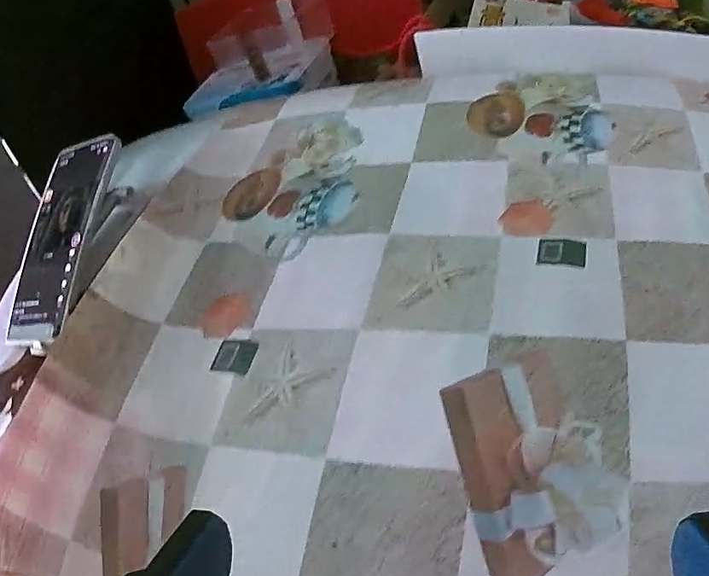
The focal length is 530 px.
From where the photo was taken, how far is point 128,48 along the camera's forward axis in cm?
54.2

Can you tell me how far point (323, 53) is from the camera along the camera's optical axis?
0.539 m

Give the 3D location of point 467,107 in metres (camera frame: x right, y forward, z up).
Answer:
(0.076, 0.357, 0.131)

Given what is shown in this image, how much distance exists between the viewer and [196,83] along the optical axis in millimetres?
644

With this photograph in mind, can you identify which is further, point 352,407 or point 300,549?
point 352,407

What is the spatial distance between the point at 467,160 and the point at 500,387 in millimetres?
167

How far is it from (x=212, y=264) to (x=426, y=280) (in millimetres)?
142

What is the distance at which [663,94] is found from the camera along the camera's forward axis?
0.322m

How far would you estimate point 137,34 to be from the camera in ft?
1.806

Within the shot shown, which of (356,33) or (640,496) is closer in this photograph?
(640,496)

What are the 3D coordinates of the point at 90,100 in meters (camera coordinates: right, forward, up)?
(-0.301, 0.509, 0.216)

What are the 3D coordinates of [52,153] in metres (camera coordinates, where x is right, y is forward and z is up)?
(-0.322, 0.477, 0.151)

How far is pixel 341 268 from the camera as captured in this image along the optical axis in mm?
289

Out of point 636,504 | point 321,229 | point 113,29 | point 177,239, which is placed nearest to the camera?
point 636,504

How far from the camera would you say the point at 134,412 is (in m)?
0.260

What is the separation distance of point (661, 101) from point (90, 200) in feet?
1.377

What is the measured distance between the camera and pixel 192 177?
0.386 metres

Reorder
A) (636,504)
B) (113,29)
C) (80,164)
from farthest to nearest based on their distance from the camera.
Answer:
(113,29)
(80,164)
(636,504)

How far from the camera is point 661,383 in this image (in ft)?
0.626

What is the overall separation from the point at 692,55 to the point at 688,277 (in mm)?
247

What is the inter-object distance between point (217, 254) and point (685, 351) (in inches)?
10.77

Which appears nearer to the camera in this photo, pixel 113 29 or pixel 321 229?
pixel 321 229
